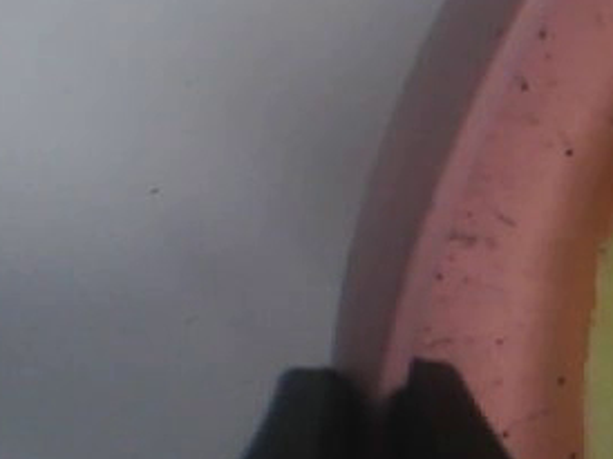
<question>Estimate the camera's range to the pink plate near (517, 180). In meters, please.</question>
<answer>Maybe 0.125 meters.</answer>
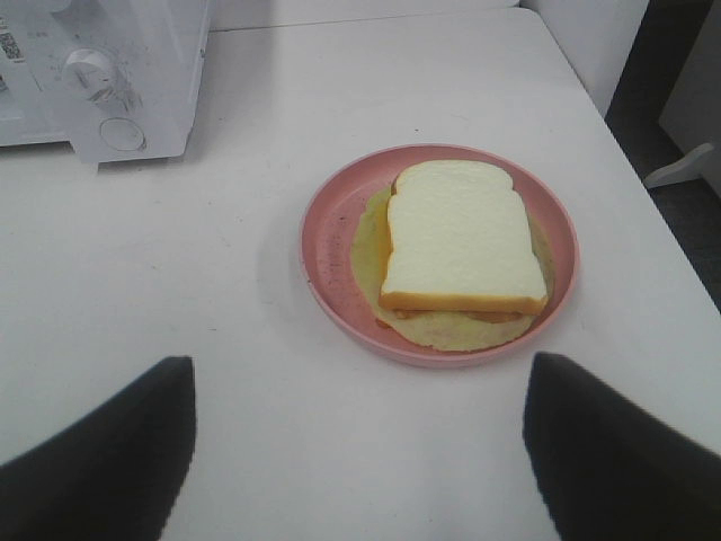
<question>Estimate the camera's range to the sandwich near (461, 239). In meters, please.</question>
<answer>Maybe 0.394 meters.</answer>
